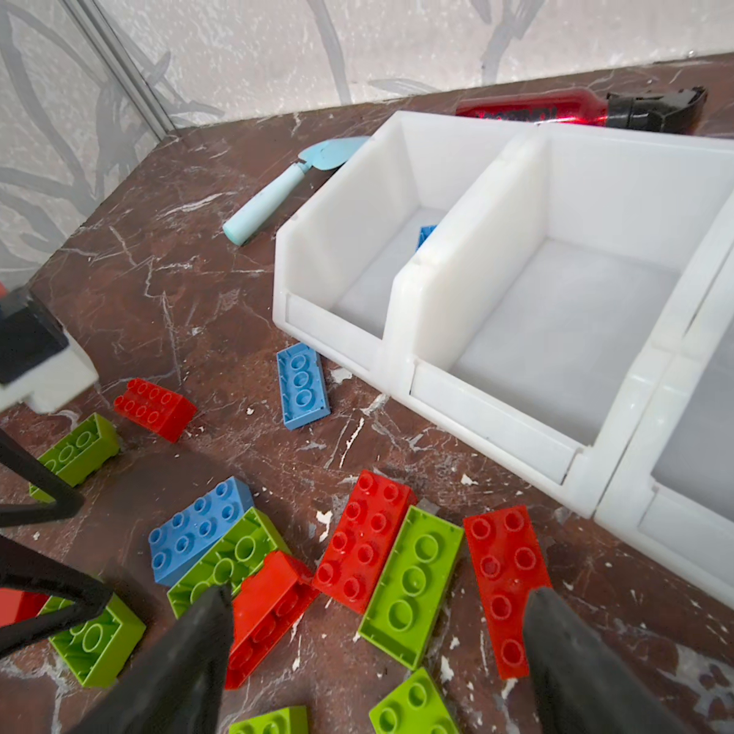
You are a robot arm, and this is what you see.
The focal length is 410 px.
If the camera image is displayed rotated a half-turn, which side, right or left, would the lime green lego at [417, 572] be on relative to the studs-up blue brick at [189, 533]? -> left
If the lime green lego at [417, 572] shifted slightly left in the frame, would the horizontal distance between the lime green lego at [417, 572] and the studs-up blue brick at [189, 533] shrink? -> yes
